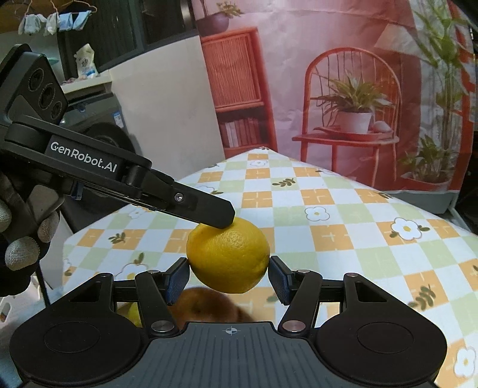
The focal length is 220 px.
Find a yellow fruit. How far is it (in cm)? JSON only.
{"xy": [229, 259], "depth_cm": 12.4}
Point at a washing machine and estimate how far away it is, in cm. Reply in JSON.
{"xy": [93, 113], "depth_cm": 90.6}
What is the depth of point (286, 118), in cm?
74.6
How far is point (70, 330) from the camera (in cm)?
4.5
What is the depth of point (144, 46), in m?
0.987
